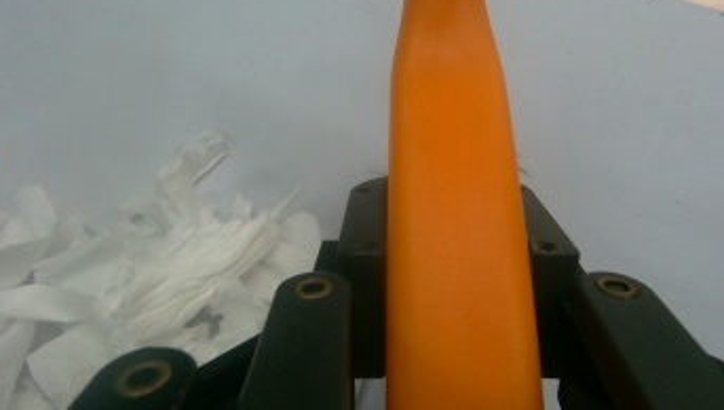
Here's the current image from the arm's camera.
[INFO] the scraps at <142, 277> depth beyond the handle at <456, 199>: 49 mm
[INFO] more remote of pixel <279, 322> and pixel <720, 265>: Pixel <720, 265>
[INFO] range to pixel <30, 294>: 135 mm
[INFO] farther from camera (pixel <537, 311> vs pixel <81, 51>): Pixel <81, 51>
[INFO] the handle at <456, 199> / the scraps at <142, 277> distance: 92 mm
